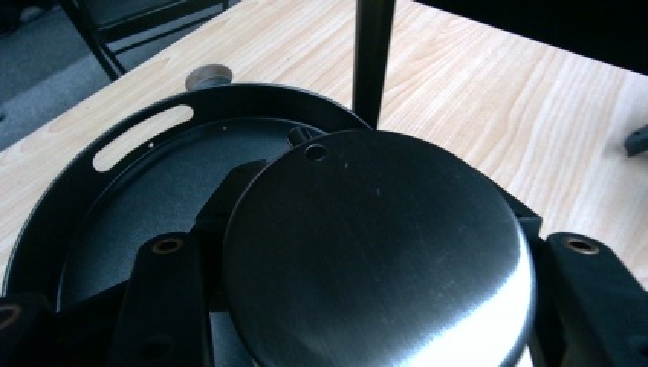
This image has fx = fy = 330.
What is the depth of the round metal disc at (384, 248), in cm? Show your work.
True size ≈ 6.3 cm
Opposite edges: (225, 248), (526, 248)
Apparent size = 526 - 225 = 301 px
Distance from the camera = focal length × true size / apparent size = 330 × 6.3 / 301 = 6.9 cm
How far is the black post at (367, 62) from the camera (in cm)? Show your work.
True size ≈ 1.9 cm
Opposite edges: (355, 62), (386, 64)
Apparent size = √((386 - 355)² + (64 - 62)²) = 31 px
Distance from the camera = focal length × true size / apparent size = 330 × 1.9 / 31 = 20.2 cm
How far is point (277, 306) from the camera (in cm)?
6.3
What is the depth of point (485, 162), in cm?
27.4
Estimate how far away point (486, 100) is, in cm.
31.3
